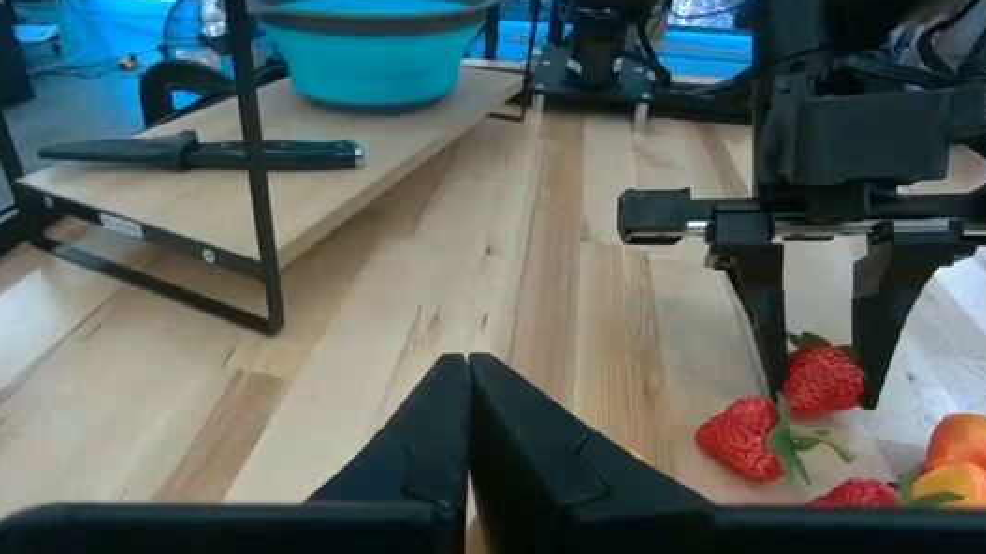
Gripper fingertips — closer to the large red fruit near x=824, y=382 or the wooden board near x=193, y=203?
the large red fruit
